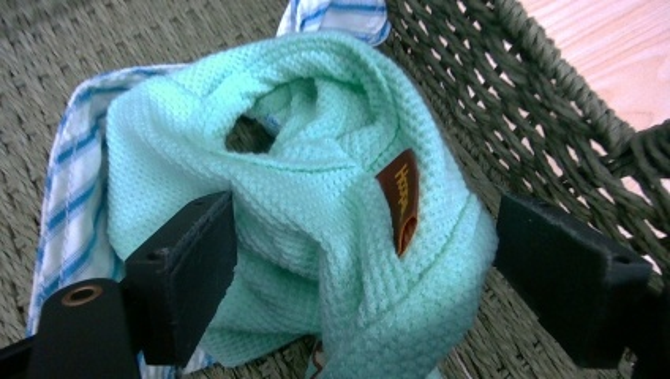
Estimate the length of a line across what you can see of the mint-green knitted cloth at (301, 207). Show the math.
Actual size ≈ 10.0 cm
Edges: (297, 36), (305, 334)
Size in pixels = √((305 - 297)² + (334 - 36)²) = 298 px
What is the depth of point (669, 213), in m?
0.09
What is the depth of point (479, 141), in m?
0.16
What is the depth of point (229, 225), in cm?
9.0
